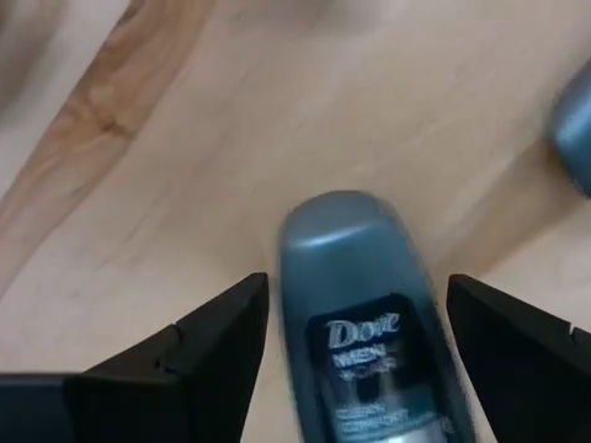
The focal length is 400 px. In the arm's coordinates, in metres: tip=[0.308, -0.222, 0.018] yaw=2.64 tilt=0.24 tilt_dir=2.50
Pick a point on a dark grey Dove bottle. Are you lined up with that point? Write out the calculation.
Dark grey Dove bottle: at (362, 326)
Where the gripper would land: (356, 294)
Offset right in the picture ≈ -0.005 m
Offset up in the picture ≈ 0.003 m
Picture right, in the arm's axes = (cos(yaw), sin(yaw)) = (cos(2.64), sin(2.64)) = (-0.877, 0.481)
Picture up, in the arm's axes = (-sin(yaw), cos(yaw)) = (-0.481, -0.877)
Move = offset right × picture right + offset up × picture up = -0.005 × (-0.877, 0.481) + 0.003 × (-0.481, -0.877) = (0.003, -0.005) m
Goal = tip + move = (0.308, -0.222) + (0.003, -0.005) = (0.311, -0.227) m
Distance to move = √(0.003² + (-0.005)²) = 0.006 m
Lined up (within 0.02 m)? 0.006 < 0.02, so yes
